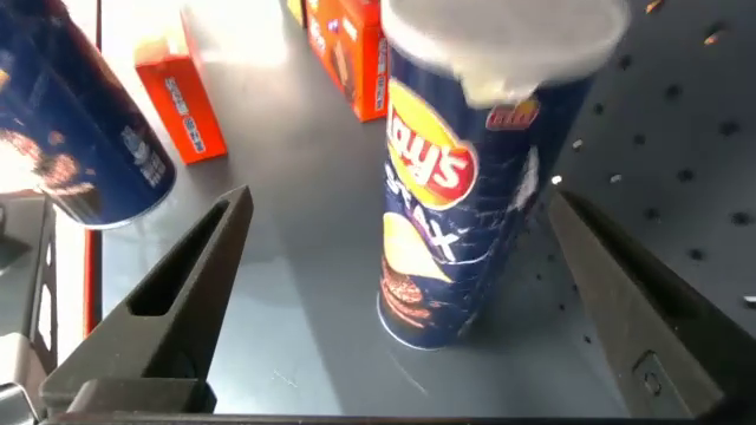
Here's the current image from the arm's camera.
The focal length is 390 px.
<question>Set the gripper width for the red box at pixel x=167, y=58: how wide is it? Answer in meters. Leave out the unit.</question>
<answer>0.041</answer>
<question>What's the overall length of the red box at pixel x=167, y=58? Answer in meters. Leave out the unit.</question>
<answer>0.106</answer>
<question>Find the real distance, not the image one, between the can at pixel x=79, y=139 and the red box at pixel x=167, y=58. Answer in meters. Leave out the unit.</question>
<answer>0.123</answer>
